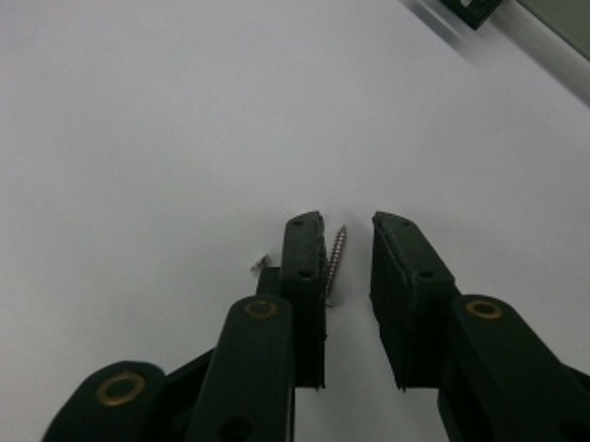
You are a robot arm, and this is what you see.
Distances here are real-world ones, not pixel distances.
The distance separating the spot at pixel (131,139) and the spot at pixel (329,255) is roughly 7.3 centimeters.
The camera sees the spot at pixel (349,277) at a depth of 11.8 centimeters.
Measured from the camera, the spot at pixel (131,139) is 13.1 centimeters away.
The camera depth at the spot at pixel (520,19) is 12.5 centimeters.
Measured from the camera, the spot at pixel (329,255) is 11.9 centimeters away.
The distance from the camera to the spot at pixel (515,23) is 12.5 centimeters.
